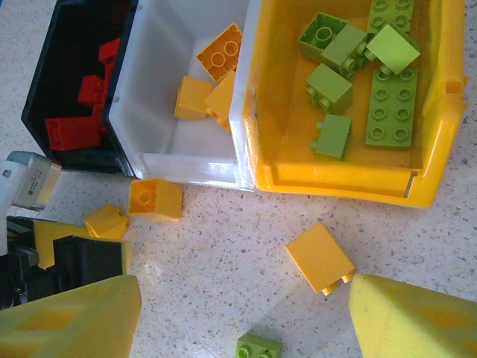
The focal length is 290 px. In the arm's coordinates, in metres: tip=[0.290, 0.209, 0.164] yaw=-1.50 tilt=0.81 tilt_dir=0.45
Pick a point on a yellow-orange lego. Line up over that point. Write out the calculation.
Yellow-orange lego: at (319, 257)
Going straight down, the gripper lands at: (307, 276)
Error right in the image ≈ 0.009 m
Error up in the image ≈ 0.012 m
Image right, in the arm's axes = (cos(yaw), sin(yaw)) = (cos(-1.50), sin(-1.50)) = (0.071, -0.997)
Image up, in the arm's axes = (-sin(yaw), cos(yaw)) = (0.997, 0.071)
Move = error right × image right + error up × image up = 0.009 × (0.071, -0.997) + 0.012 × (0.997, 0.071) = (0.013, -0.008) m
New position = tip + move = (0.290, 0.209) + (0.013, -0.008) = (0.303, 0.201) m
Length of the move = √(0.013² + (-0.008)²) = 0.015 m
Lined up before moving (within 0.02 m)? 0.015 < 0.02, so yes
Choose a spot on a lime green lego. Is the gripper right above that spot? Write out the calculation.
Lime green lego: at (258, 347)
Going straight down, the gripper lands at: (307, 276)
Error right in the image ≈ -0.042 m
Error up in the image ≈ -0.051 m
Image right, in the arm's axes = (cos(yaw), sin(yaw)) = (cos(-1.50), sin(-1.50)) = (0.071, -0.997)
Image up, in the arm's axes = (-sin(yaw), cos(yaw)) = (0.997, 0.071)
Move = error right × image right + error up × image up = -0.042 × (0.071, -0.997) + (-0.051) × (0.997, 0.071) = (-0.054, 0.038) m
New position = tip + move = (0.290, 0.209) + (-0.054, 0.038) = (0.236, 0.247) m
Length of the move = √((-0.054)² + 0.038²) = 0.066 m
Lined up (within 0.02 m)? 0.066 ≥ 0.02, so no
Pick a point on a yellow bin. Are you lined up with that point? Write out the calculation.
Yellow bin: at (343, 183)
Going straight down, the gripper lands at: (307, 276)
Error right in the image ≈ 0.030 m
Error up in the image ≈ 0.062 m
Image right, in the arm's axes = (cos(yaw), sin(yaw)) = (cos(-1.50), sin(-1.50)) = (0.071, -0.997)
Image up, in the arm's axes = (-sin(yaw), cos(yaw)) = (0.997, 0.071)
Move = error right × image right + error up × image up = 0.030 × (0.071, -0.997) + 0.062 × (0.997, 0.071) = (0.064, -0.026) m
New position = tip + move = (0.290, 0.209) + (0.064, -0.026) = (0.354, 0.183) m
Length of the move = √(0.064² + (-0.026)²) = 0.069 m
Lined up (within 0.02 m)? 0.069 ≥ 0.02, so no
